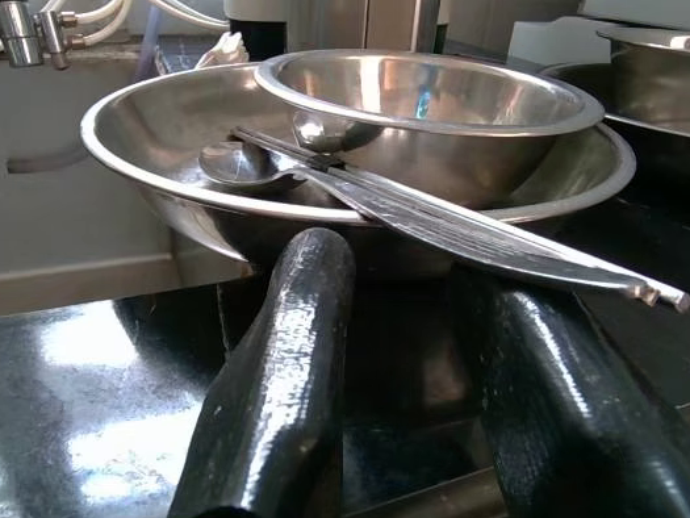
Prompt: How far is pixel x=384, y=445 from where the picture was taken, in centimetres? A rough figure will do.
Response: 11 cm.

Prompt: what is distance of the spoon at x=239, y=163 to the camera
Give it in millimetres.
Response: 211 mm.

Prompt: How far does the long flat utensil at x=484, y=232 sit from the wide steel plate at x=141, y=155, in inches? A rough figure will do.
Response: 6 in.

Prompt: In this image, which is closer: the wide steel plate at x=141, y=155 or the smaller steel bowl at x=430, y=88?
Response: The wide steel plate.

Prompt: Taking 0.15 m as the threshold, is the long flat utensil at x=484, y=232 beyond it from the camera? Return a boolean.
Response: False

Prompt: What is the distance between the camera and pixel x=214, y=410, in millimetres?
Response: 63 mm.

